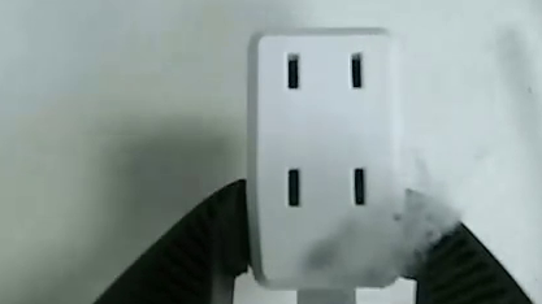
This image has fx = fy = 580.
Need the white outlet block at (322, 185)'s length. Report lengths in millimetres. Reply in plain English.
Lengthwise, the white outlet block at (322, 185) comes in at around 50 millimetres.
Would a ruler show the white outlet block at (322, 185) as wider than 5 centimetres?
no
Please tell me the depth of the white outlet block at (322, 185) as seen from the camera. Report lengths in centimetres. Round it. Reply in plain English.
The range from the camera to the white outlet block at (322, 185) is 11 centimetres.
